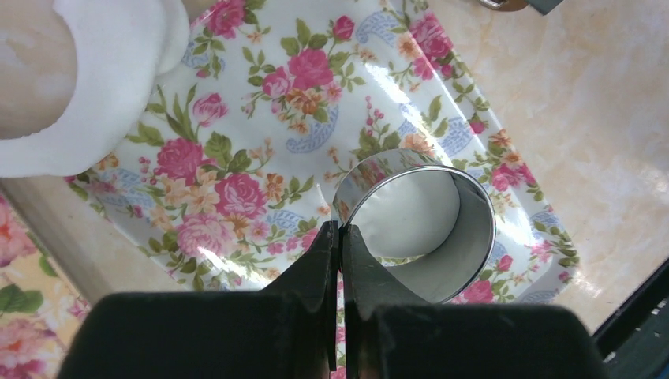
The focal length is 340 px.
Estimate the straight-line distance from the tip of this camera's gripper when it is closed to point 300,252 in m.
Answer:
0.082

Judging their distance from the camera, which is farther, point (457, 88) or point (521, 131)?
point (521, 131)

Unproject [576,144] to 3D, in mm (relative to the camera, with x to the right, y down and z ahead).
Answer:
(177, -34, 252)

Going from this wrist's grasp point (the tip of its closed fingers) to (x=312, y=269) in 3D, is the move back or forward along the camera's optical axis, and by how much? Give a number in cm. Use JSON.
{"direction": "back", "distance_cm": 5.8}

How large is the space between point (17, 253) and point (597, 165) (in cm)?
39.1

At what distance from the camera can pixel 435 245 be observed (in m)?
0.170

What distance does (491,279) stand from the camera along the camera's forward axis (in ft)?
0.852

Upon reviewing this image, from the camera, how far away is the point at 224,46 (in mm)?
189

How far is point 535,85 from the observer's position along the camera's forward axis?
23.5cm

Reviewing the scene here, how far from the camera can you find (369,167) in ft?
0.498

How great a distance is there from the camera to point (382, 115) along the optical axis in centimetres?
21.5

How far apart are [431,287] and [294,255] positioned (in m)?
0.097

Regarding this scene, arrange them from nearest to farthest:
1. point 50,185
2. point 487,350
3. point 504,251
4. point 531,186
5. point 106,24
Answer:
point 487,350
point 106,24
point 50,185
point 531,186
point 504,251

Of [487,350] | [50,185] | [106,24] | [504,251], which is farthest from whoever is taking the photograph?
[504,251]

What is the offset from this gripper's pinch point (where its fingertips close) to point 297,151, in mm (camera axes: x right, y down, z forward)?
(-26, -42, 60)

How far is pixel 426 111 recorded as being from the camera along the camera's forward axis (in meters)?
0.221

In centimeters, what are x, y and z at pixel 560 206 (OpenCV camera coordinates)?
(17.1, 1.3, 26.2)

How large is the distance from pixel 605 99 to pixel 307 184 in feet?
0.750

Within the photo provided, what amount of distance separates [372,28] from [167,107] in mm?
128

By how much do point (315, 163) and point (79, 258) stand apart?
15.1cm

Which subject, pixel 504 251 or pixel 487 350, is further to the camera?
pixel 504 251

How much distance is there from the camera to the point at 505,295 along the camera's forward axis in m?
0.266

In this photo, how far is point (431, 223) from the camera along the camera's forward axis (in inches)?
6.46

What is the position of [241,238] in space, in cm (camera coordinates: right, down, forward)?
(-6.2, 3.1, 21.4)

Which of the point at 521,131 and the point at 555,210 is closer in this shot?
the point at 521,131

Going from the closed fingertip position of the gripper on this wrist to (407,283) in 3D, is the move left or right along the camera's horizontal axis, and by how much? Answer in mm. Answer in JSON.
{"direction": "right", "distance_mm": 33}

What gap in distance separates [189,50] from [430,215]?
0.152 meters
